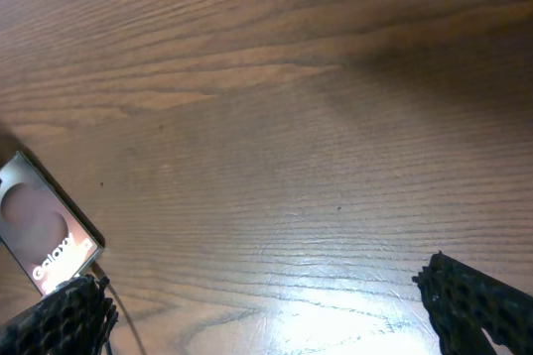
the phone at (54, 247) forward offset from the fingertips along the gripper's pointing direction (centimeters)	20.2
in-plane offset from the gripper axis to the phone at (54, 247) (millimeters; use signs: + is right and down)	-209, 137
